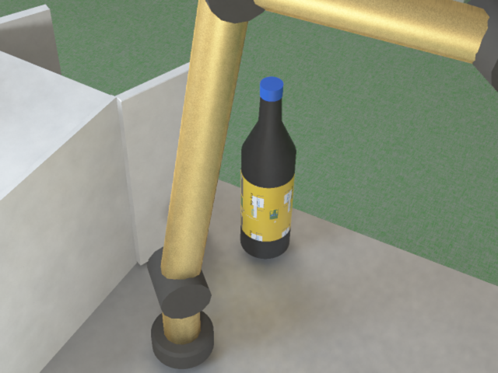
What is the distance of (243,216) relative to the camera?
47.45 inches

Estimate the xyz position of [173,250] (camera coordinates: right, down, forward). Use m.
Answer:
(-0.088, 0.075, 0.970)

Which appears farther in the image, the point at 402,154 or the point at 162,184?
the point at 402,154

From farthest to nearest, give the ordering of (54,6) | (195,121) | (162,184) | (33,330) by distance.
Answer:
(54,6), (162,184), (33,330), (195,121)

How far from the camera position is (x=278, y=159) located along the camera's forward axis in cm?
111.0

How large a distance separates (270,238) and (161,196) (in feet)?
0.57

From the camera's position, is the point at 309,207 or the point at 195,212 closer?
the point at 195,212

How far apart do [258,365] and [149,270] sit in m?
0.20

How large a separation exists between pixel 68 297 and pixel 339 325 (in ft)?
1.23

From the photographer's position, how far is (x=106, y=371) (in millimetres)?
1101

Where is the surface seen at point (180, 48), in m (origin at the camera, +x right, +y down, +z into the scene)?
(-0.239, -0.480, 2.879)

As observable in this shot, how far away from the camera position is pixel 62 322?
110.4cm

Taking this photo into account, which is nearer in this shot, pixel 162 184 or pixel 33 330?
pixel 33 330

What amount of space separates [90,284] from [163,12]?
6.744 ft

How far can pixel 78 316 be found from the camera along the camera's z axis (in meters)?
1.14

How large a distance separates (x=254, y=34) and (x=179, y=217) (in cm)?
209.6

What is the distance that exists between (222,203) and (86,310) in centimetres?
29.1

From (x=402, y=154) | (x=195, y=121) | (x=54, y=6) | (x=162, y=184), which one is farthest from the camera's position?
(x=54, y=6)

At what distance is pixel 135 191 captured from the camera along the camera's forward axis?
1123 millimetres

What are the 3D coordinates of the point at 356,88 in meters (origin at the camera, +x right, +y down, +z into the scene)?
(0.356, -0.325, 2.737)

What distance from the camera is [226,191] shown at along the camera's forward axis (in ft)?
4.41

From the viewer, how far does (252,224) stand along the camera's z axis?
119.9 centimetres

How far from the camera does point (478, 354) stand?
1.13 metres
